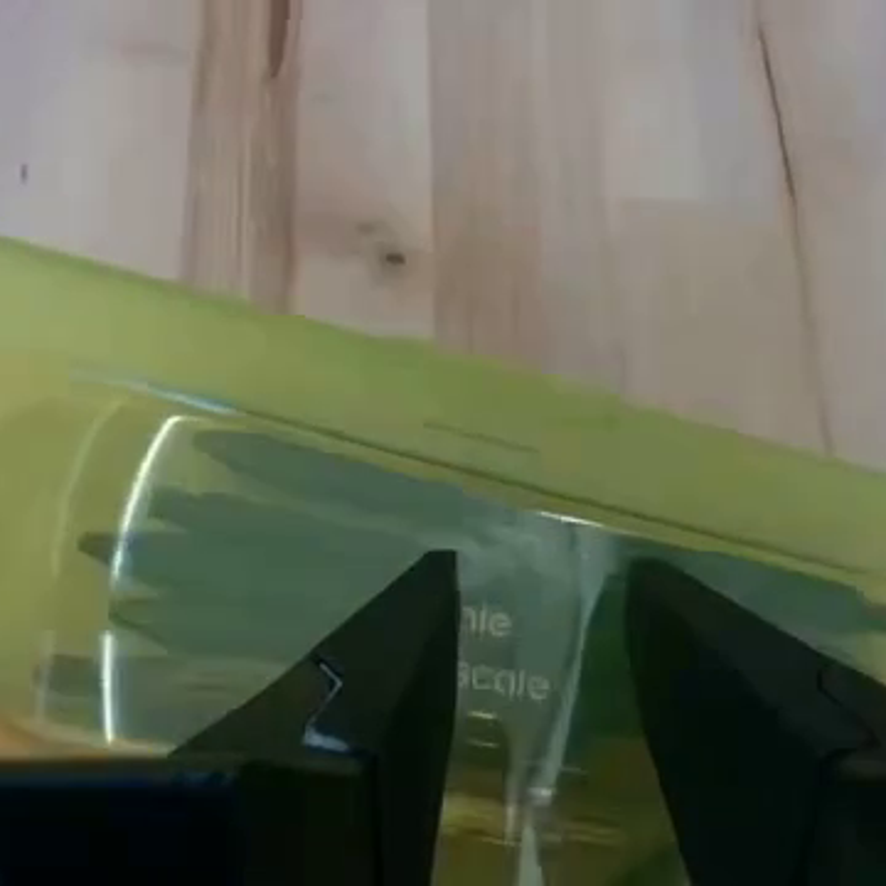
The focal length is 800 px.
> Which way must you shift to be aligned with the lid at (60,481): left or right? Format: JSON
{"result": "left"}
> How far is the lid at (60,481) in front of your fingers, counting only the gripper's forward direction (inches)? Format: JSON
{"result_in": 0.4}
